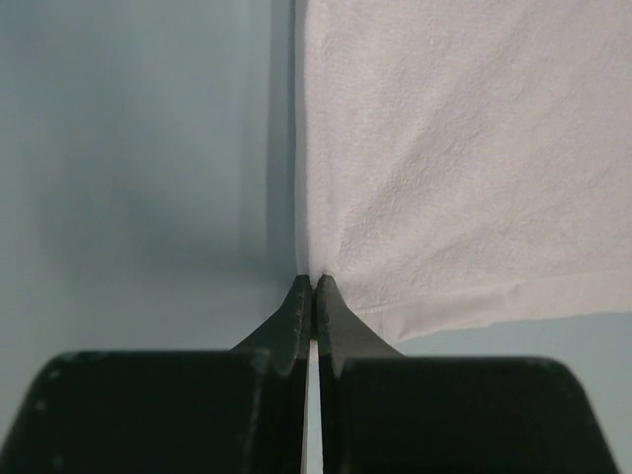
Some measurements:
Guess how far the point at (176,168) is from the lens. Looks like 13.2 cm.
The point at (341,225) closer than 30 cm to the lens? Yes
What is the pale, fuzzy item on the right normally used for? drying or wiping things
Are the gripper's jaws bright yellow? no, they're black
Need depth of the cloth @ (464,148) from the camera. 15.5 cm.
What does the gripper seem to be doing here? grasping a cloth's edge
